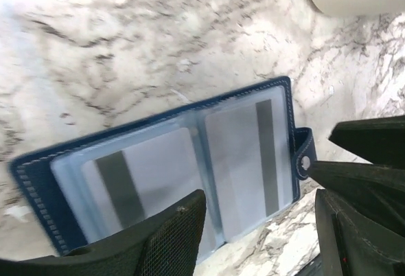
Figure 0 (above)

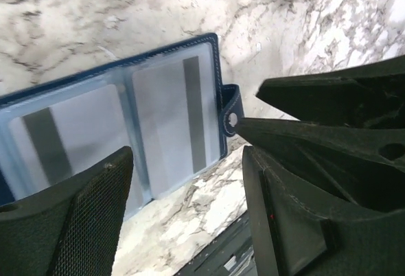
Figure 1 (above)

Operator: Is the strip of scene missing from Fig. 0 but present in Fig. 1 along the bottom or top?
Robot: Bottom
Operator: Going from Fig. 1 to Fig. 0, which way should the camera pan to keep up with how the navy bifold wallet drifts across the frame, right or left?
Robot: Right
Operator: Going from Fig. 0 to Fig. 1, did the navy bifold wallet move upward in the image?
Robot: Yes
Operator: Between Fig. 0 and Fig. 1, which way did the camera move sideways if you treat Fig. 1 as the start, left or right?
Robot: Left
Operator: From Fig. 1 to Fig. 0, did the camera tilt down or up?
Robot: Up
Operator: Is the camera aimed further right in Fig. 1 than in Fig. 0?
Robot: Yes
